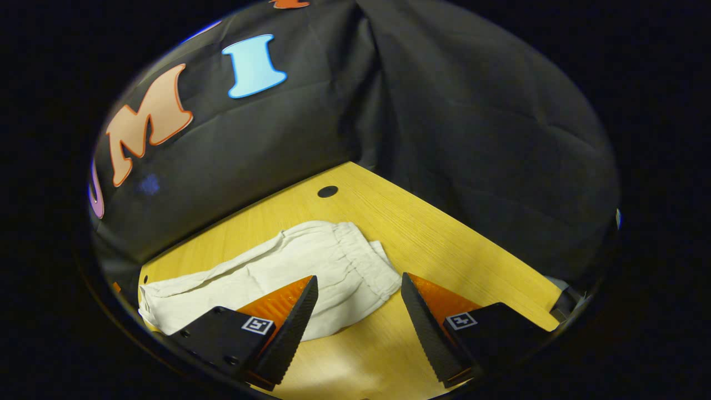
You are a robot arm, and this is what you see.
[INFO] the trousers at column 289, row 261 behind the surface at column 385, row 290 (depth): 77 millimeters
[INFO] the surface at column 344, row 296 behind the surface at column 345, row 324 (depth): 30 millimeters
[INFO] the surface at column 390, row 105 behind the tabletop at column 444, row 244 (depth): 327 millimeters
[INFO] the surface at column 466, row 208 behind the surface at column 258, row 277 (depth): 276 millimeters
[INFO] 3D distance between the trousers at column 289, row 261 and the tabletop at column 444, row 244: 248 millimeters
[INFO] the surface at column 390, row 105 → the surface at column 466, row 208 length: 502 millimeters
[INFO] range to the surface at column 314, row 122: 463 millimeters
